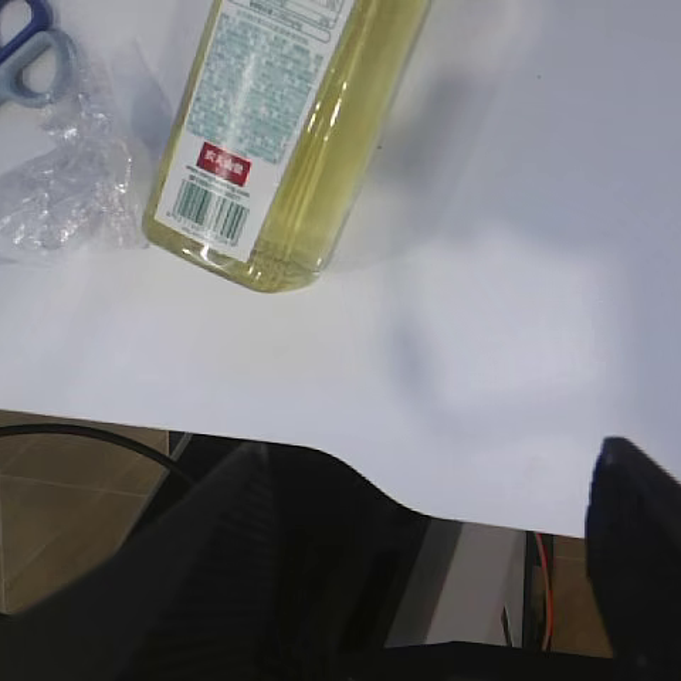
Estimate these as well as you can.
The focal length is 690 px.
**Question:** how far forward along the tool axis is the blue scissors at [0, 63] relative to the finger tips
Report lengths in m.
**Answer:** 0.229 metres

